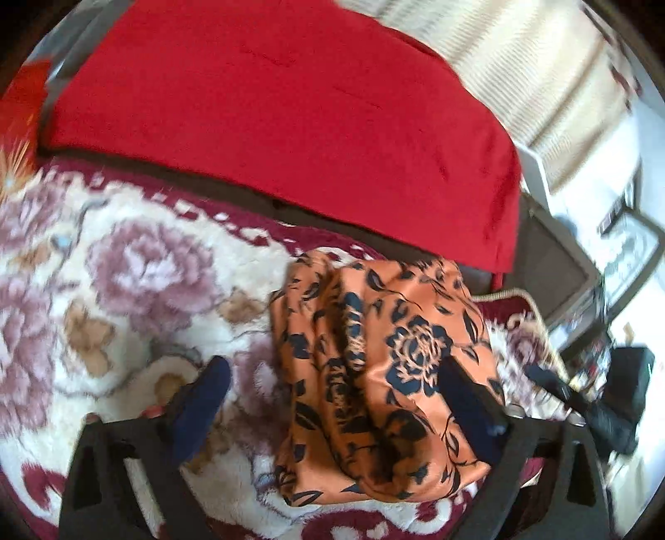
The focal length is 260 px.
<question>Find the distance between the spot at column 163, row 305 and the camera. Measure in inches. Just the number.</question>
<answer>8.1</answer>
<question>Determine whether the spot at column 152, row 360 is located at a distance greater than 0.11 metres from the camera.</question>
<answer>Yes</answer>
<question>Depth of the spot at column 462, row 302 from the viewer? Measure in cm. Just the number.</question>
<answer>27.4</answer>
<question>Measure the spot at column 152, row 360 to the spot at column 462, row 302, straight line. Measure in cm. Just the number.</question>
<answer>32.3</answer>
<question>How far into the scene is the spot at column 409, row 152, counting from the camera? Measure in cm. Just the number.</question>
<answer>50.3</answer>
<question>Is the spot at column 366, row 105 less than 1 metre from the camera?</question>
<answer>Yes</answer>
